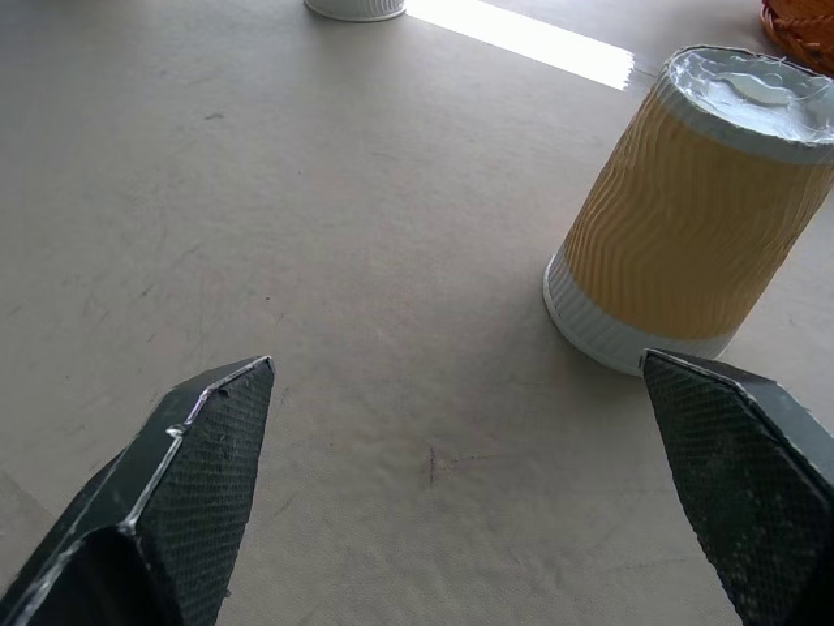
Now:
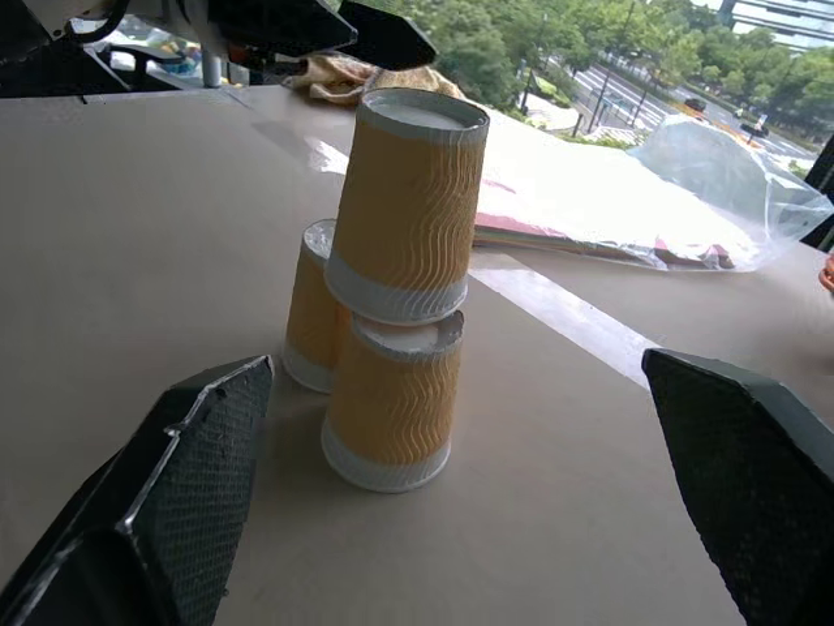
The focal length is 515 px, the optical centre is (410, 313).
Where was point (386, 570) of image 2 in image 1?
[278, 251]
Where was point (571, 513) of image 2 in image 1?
[476, 172]
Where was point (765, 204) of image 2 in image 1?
out of view
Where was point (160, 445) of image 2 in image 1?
on the gripper
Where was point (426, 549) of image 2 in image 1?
[321, 226]
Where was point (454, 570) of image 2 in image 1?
[354, 238]
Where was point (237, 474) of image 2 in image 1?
on the gripper
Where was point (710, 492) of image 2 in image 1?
on the gripper
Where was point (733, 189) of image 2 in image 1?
out of view
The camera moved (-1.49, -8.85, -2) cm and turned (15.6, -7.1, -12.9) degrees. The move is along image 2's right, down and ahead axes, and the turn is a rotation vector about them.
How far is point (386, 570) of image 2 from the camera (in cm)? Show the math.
In image 1: (278, 251)
Lens distortion: small
With the camera's turn undone = (278, 251) rotated by (-15.6, 7.1, 12.9) degrees = (345, 371)
Shift in y = 371 - 570 = -199 px
Pixels from centre = 371 - 313 = 58 px
Depth = (focal length · move down - pixels from centre · move ahead) / shift = (515 · (-8.85) - 58 · (-2)) / (-199) = (-4557.75 - (-116)) / (-199) = -4441.75 / (-199) = 22.3 cm
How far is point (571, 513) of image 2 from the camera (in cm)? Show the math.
In image 1: (476, 172)
Lens distortion: small
With the camera's turn undone = (476, 172) rotated by (-15.6, 7.1, 12.9) degrees = (553, 338)
Shift in y = 338 - 513 = -175 px
Pixels from centre = 338 - 313 = 25 px
Depth = (focal length · move down - pixels from centre · move ahead) / shift = (515 · (-8.85) - 25 · (-2)) / (-175) = (-4557.75 - (-50)) / (-175) = -4507.75 / (-175) = 25.8 cm
